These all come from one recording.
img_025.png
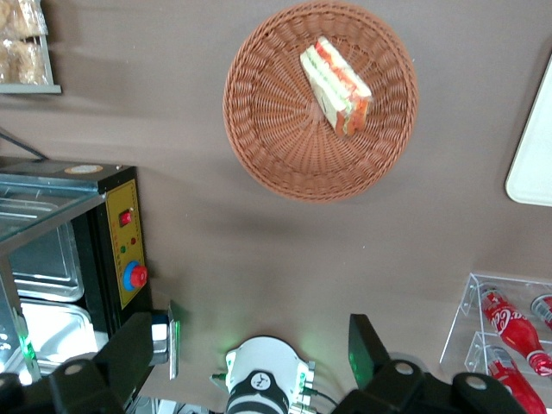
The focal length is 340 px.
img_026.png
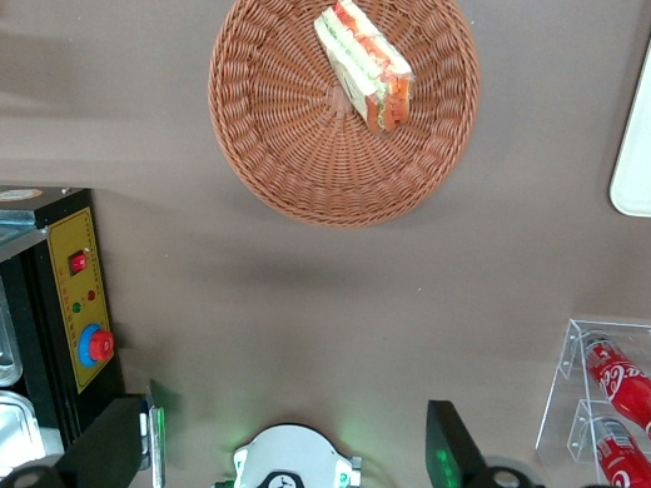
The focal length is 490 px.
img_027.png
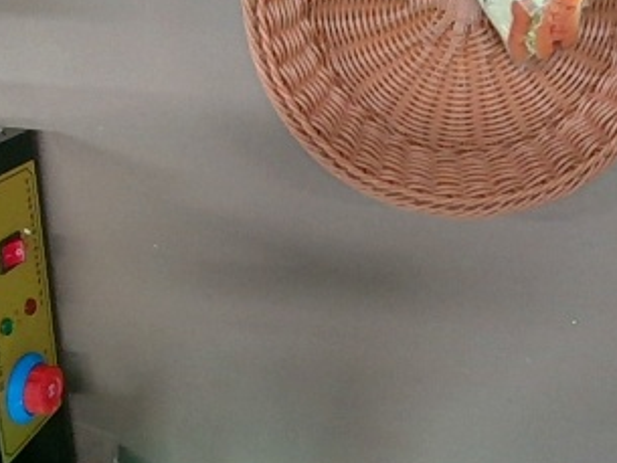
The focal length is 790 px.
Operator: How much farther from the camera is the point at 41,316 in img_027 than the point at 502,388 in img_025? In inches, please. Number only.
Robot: 22.9
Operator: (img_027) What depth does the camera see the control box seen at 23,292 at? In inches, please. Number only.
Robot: 25.4
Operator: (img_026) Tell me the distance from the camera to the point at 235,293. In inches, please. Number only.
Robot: 27.0
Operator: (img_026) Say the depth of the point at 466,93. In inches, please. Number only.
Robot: 20.4
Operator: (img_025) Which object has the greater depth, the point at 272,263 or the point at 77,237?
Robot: point at 272,263
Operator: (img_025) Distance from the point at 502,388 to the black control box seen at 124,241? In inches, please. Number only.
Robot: 24.5
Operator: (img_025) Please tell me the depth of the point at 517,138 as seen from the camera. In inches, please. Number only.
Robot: 21.2
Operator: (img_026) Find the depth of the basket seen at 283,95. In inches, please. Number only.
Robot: 22.7
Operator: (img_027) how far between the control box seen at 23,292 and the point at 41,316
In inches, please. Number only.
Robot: 1.6
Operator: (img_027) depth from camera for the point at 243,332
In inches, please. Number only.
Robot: 27.0
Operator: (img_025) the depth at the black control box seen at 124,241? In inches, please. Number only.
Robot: 24.1
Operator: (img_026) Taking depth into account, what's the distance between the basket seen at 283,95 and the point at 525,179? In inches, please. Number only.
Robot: 12.2
